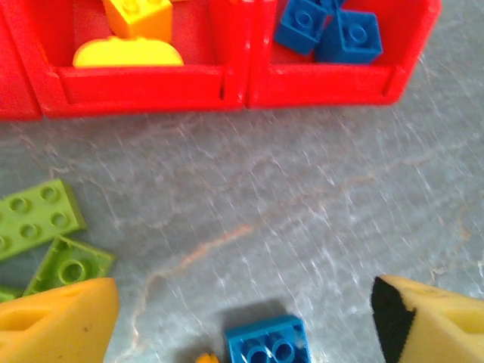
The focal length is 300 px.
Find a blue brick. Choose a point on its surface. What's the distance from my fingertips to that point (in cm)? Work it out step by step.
Where the fingertips would meet: at (241, 292), depth ≈ 9.4 cm
Blue brick: at (267, 343), depth ≈ 18.2 cm
Forward = object depth - fingertip depth = 18.2 - 9.4 = 8.8 cm
Right of the fingertips ≈ 1.7 cm
Down from the fingertips ≈ 6.5 cm
Straight-line distance = sqrt(forward^2 + right^2 + down^2) = sqrt(8.8^2 + 1.7^2 + 6.5^2) = 11.1 cm
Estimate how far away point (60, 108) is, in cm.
16.7
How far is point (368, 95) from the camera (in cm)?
21.6
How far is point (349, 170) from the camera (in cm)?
23.8
